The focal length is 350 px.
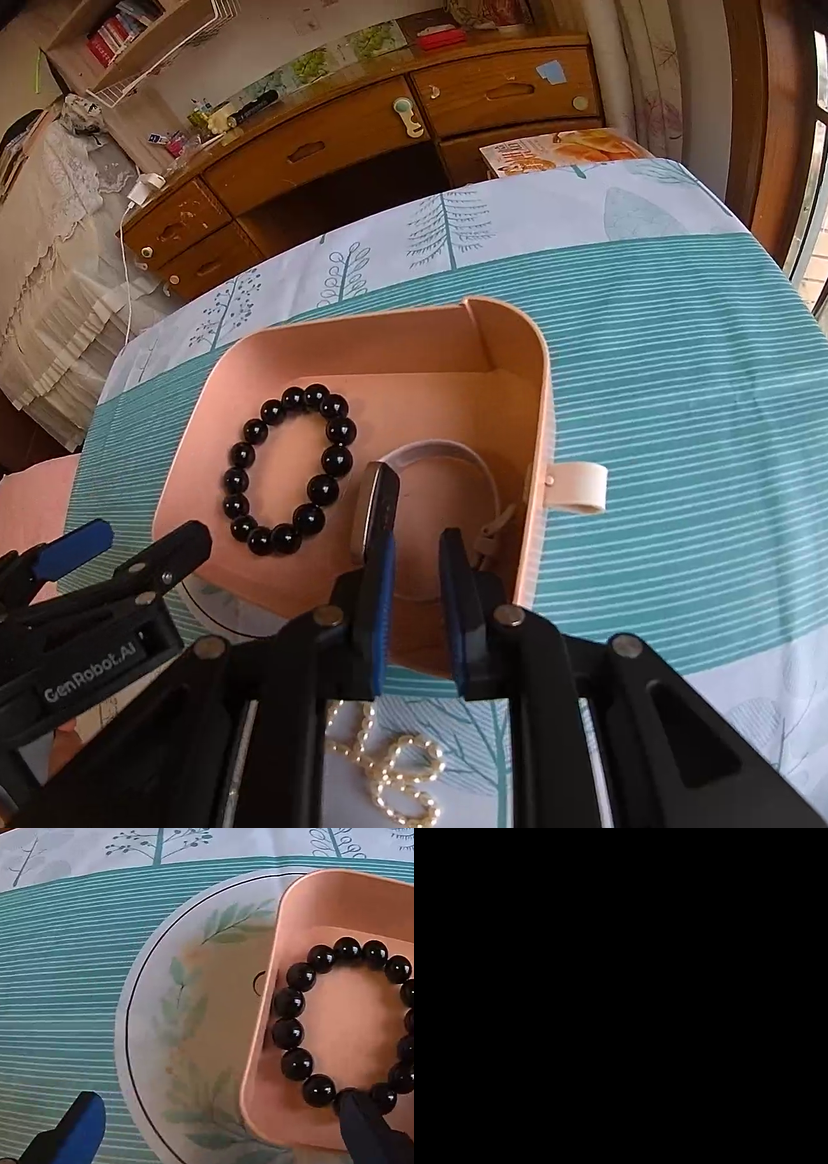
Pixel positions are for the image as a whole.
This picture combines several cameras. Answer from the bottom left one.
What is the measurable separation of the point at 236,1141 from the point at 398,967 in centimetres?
12.1

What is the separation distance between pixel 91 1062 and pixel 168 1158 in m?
0.065

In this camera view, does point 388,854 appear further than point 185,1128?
Yes

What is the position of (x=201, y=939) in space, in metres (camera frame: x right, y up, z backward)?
(-0.004, 0.033, -0.203)

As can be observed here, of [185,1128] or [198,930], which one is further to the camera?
[198,930]

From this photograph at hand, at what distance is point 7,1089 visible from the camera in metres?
0.178

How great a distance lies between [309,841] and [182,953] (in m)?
0.126

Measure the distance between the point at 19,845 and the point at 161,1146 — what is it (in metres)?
0.297

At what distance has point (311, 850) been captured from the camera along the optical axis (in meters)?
0.224

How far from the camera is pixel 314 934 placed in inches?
7.34

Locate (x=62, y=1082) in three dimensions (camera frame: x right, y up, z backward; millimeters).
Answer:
(-79, -47, -176)

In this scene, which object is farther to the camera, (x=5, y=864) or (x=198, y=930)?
(x=5, y=864)

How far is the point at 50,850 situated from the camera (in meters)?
0.267

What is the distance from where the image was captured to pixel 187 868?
0.230 metres

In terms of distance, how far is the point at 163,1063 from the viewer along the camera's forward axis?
174 millimetres

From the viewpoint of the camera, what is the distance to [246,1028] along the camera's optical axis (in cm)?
17.6

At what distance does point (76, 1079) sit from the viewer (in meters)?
0.176

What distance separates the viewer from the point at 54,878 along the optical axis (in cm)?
24.7

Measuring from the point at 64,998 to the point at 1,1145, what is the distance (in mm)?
97

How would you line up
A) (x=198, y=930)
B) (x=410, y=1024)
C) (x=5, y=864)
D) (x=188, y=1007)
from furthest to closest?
(x=5, y=864), (x=198, y=930), (x=188, y=1007), (x=410, y=1024)

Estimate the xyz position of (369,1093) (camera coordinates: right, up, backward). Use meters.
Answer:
(0.074, -0.045, -0.144)

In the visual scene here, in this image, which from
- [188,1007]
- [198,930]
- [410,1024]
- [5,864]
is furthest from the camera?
[5,864]

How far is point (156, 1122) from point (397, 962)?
148mm
